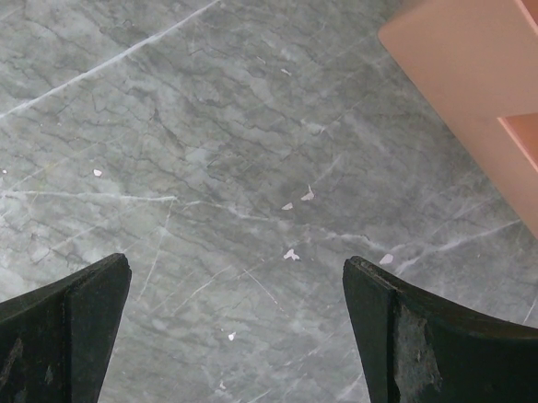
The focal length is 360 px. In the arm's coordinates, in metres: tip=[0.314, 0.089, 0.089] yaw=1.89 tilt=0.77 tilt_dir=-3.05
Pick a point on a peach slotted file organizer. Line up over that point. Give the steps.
Peach slotted file organizer: pixel (467, 52)
Spot straight below the gripper: (217, 227)
Gap right in the picture ≈ 0.128 m
Gap up in the picture ≈ 0.100 m
Picture right, in the arm's axes = (cos(yaw), sin(yaw)) = (cos(1.89), sin(1.89)) = (-0.314, 0.949)
Picture up, in the arm's axes = (-sin(yaw), cos(yaw)) = (-0.949, -0.314)
Move = gap right × picture right + gap up × picture up = 0.128 × (-0.314, 0.949) + 0.100 × (-0.949, -0.314) = (-0.135, 0.090) m
Target = tip + move = (0.314, 0.089) + (-0.135, 0.090) = (0.179, 0.179) m
Distance to move = √((-0.135)² + 0.090²) = 0.162 m
Lined up to begin with (within 0.02 m)? 0.162 ≥ 0.02, so no
